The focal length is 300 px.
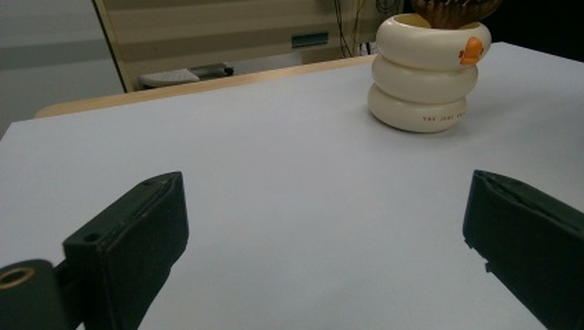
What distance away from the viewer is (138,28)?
46.98 inches

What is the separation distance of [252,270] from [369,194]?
0.107m

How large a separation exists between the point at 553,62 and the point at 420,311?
55.5 cm

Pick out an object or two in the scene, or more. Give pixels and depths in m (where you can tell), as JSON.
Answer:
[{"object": "hairbrush", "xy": [455, 11]}, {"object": "cup", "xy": [426, 76], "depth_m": 0.270}]

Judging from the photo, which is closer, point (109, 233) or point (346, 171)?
point (109, 233)

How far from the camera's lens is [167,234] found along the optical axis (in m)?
0.082

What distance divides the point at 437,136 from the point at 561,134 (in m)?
0.130

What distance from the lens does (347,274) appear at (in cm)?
17.6

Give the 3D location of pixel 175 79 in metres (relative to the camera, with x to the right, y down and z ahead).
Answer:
(-0.694, -0.512, 1.772)

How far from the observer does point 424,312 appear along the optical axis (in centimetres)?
15.7

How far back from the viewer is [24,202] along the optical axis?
0.225 metres

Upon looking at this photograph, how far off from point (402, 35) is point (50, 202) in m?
0.320

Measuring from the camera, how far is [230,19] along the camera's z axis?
1.328 metres

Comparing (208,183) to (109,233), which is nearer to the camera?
(109,233)

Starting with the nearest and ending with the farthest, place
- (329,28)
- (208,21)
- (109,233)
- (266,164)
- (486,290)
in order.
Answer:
1. (109,233)
2. (486,290)
3. (266,164)
4. (208,21)
5. (329,28)

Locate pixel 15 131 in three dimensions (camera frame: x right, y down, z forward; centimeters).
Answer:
(-29.1, -3.6, 31.3)

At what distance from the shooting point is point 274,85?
1.355 feet

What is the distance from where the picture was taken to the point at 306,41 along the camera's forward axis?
1.540 meters
